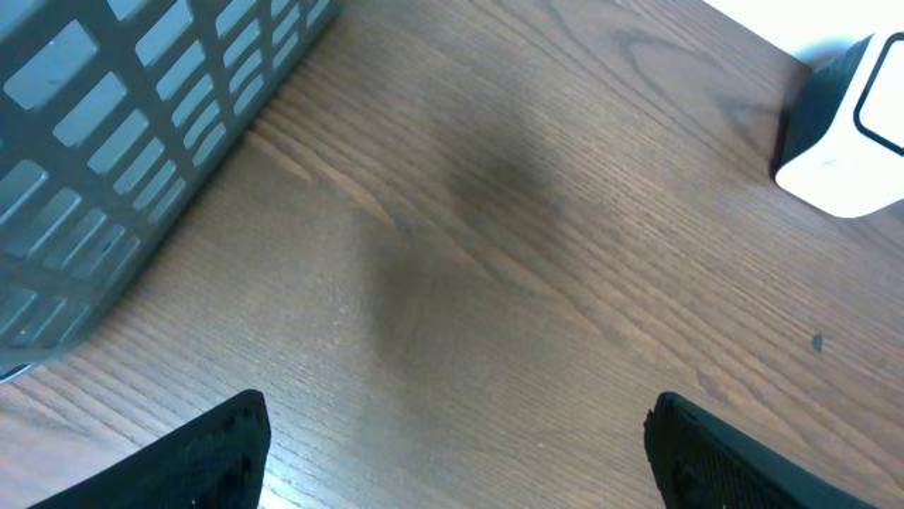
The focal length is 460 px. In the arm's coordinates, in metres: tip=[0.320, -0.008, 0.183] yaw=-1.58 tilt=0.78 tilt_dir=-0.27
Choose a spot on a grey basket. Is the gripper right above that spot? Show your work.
Grey basket: at (139, 78)
Where the gripper would land: (371, 401)
Offset right in the picture ≈ -0.098 m
Offset up in the picture ≈ 0.107 m
Picture right, in the arm's axes = (cos(yaw), sin(yaw)) = (cos(-1.58), sin(-1.58)) = (-0.009, -1.000)
Picture up, in the arm's axes = (-sin(yaw), cos(yaw)) = (1.000, -0.009)
Move = offset right * picture right + offset up * picture up = -0.098 * (-0.009, -1.000) + 0.107 * (1.000, -0.009) = (0.108, 0.097) m
Target = tip + move = (0.320, -0.008) + (0.108, 0.097) = (0.428, 0.089) m
Distance to move = sqrt(0.108^2 + 0.097^2) = 0.145 m
Lined up (within 0.02 m)? 0.145 >= 0.02, so no
